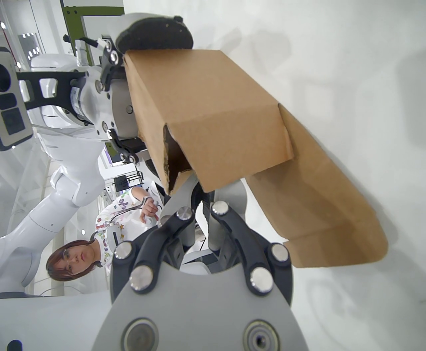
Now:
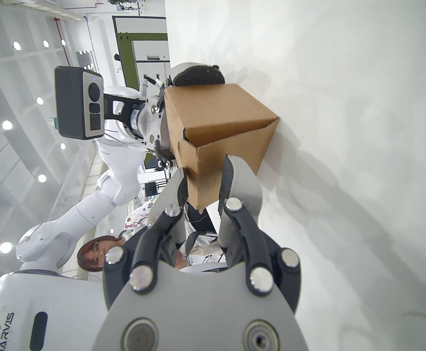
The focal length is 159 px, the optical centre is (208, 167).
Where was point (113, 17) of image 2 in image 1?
out of view
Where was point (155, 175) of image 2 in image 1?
[125, 169]
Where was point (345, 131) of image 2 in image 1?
[365, 105]
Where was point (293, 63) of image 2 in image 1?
[291, 19]
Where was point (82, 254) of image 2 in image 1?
[52, 265]
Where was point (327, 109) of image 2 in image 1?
[341, 78]
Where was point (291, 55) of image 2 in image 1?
[289, 9]
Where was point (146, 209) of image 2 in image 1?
[117, 206]
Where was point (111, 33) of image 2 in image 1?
[58, 10]
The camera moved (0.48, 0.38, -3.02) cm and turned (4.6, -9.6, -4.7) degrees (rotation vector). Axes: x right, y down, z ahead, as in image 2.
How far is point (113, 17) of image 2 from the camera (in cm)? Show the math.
Same point in image 1: out of view, so can't triangulate
Estimated depth ~ 110.9 cm
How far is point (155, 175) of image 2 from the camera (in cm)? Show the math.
Same point in image 1: (125, 169)
Lens distortion: small
Without the rotation = (125, 169) rotated by (-4.6, 9.6, 4.7) degrees = (156, 176)
Disparity in x = 156 - 155 = 1 px, too small to triangulate
Estimated depth ~ 534.6 cm
